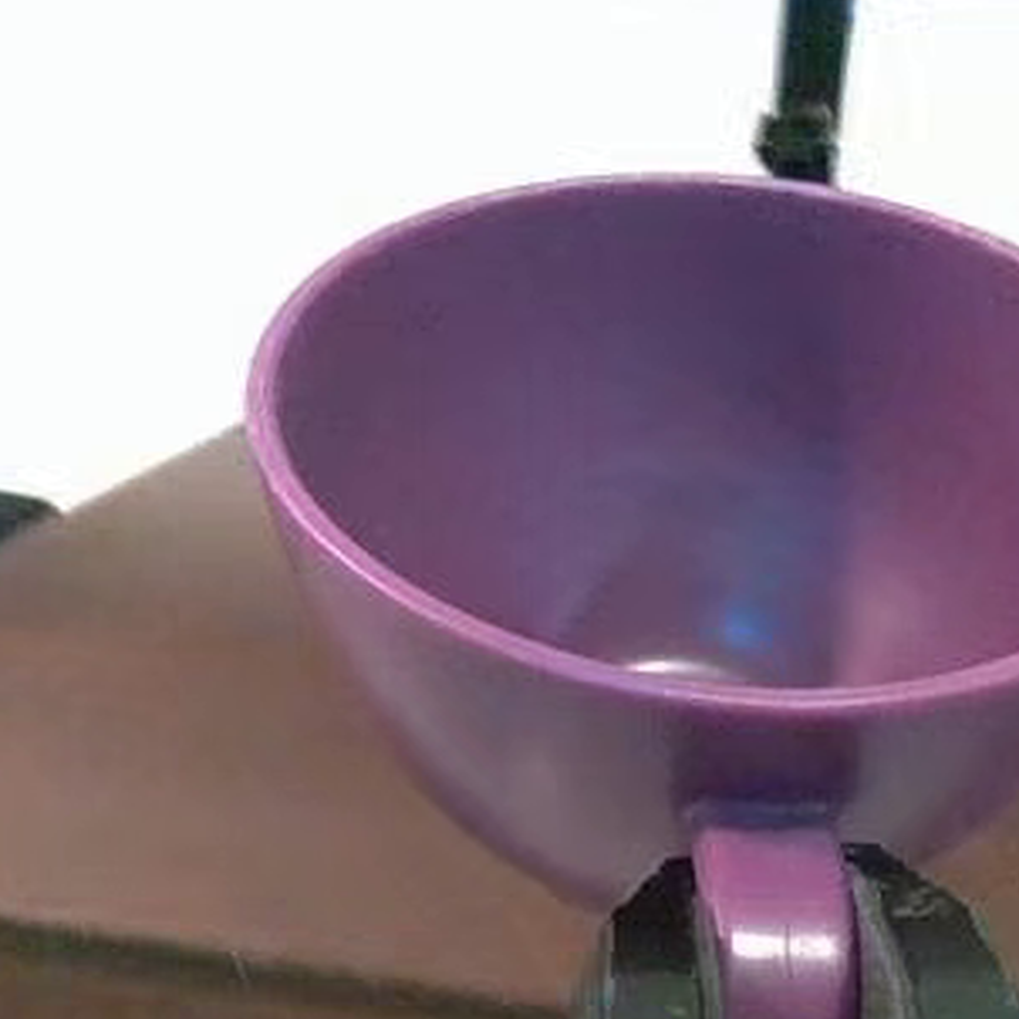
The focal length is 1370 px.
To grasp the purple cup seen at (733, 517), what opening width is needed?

7.8 cm

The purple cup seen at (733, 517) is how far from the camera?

18.4 cm

